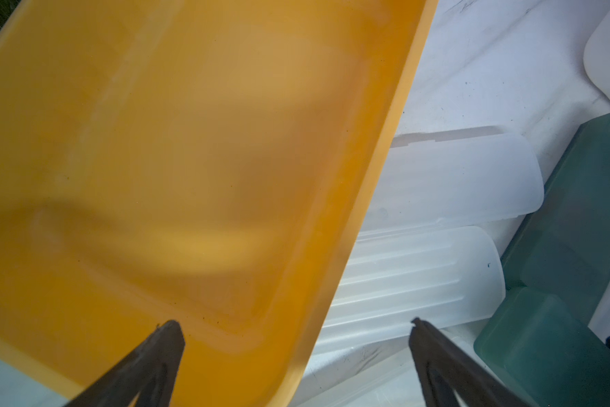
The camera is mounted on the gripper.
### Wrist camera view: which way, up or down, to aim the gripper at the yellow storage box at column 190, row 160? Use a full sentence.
Aiming the end effector at the yellow storage box at column 190, row 160 requires, in the camera image, a move up.

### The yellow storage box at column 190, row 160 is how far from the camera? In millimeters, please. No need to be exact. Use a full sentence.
The estimated depth of the yellow storage box at column 190, row 160 from the camera is 209mm.

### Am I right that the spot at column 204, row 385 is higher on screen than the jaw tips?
No.

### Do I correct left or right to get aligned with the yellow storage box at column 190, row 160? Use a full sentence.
To grasp the yellow storage box at column 190, row 160, the jaws have to slide left.

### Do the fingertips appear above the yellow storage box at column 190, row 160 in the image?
No.

